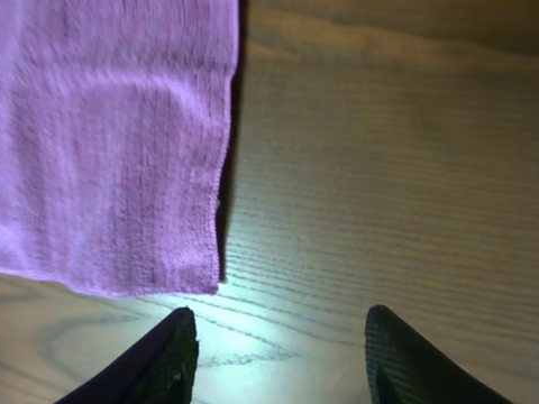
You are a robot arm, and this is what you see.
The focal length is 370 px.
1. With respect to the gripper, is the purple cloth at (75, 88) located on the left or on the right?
left
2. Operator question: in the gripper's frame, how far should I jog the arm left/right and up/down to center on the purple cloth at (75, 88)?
left by 0.129 m, up by 0.040 m
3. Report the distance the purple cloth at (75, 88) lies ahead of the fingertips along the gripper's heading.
0.168 m
